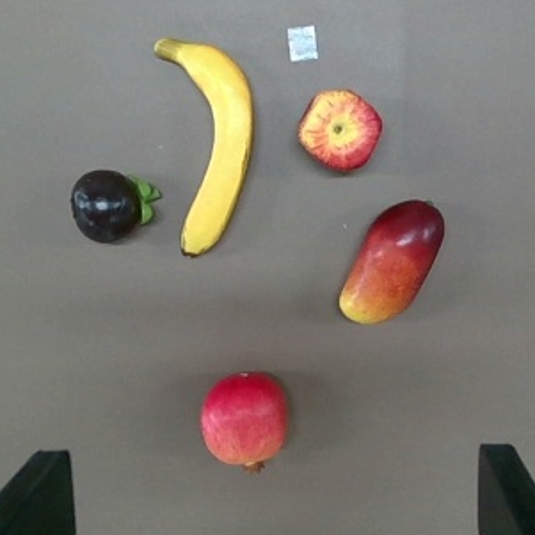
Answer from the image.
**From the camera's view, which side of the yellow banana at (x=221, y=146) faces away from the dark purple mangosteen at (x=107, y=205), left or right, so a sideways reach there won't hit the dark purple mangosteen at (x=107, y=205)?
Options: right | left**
right

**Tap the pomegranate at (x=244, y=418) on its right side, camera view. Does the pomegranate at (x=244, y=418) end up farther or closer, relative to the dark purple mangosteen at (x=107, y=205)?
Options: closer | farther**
closer

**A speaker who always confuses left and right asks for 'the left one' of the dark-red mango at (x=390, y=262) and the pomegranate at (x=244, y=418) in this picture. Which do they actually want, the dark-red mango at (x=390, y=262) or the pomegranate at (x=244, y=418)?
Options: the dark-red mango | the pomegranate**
the dark-red mango

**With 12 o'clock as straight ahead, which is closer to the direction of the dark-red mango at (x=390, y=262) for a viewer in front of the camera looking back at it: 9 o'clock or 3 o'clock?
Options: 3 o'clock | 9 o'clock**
9 o'clock

